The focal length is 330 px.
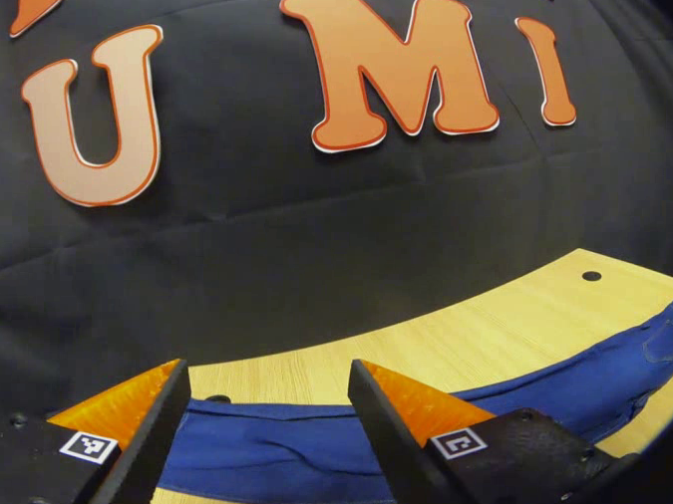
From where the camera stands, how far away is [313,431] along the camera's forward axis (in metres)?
0.380

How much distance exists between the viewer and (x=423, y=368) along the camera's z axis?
502 mm

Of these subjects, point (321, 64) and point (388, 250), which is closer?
point (321, 64)

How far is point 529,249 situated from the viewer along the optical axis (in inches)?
26.50

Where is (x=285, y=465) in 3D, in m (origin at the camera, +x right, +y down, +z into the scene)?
(-0.044, 0.316, 0.323)

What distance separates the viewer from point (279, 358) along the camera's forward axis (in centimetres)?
59.8

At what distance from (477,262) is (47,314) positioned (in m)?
0.899

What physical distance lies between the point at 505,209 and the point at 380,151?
1.050 ft

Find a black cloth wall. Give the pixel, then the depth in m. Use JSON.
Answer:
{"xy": [247, 244], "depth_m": 0.518}

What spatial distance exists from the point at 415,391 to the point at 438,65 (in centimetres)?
54.9

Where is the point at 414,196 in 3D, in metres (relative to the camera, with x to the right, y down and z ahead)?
(0.140, -0.107, 0.544)

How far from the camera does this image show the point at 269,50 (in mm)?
392

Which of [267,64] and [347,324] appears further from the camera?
[347,324]

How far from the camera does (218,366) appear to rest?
582 mm

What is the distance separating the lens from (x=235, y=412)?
1.380 feet

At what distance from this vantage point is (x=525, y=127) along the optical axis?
1.770ft

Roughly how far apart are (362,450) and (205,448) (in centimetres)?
21.5

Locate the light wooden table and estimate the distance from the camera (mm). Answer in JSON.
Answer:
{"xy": [477, 344], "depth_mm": 524}
